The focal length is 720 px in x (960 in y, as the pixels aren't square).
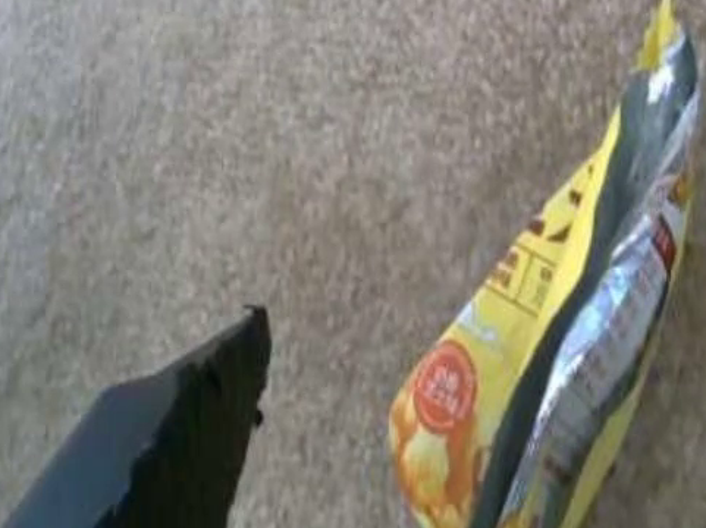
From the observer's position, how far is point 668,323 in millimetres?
160

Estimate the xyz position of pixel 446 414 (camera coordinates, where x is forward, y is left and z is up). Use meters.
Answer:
(0.163, -0.022, -0.026)

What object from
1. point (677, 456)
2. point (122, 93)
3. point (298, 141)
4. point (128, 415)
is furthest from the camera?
point (122, 93)

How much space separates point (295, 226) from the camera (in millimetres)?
231

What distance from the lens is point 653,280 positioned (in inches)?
5.48

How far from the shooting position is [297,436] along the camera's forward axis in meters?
0.212

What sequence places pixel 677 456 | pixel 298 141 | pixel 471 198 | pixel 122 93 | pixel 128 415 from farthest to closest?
1. pixel 122 93
2. pixel 298 141
3. pixel 471 198
4. pixel 677 456
5. pixel 128 415

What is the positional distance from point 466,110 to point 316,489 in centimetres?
9.2

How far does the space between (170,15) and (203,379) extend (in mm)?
201

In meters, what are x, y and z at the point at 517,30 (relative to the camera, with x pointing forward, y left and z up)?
(0.204, -0.047, 0.050)

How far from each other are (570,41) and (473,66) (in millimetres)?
29

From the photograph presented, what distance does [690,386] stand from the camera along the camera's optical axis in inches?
6.05

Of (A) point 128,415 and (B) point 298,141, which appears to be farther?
(B) point 298,141

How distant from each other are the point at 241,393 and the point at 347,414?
3.25 inches

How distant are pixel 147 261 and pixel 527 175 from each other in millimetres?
139

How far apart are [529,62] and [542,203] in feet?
0.108

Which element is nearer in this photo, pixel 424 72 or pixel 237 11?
pixel 424 72

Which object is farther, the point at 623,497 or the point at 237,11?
the point at 237,11

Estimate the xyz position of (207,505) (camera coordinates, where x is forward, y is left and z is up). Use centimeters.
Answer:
(10.9, 2.1, -2.7)

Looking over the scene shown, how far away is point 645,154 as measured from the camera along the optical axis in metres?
0.133

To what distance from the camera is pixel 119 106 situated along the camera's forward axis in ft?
0.961

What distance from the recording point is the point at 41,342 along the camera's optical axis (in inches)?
11.09

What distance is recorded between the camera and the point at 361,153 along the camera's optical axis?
223 millimetres
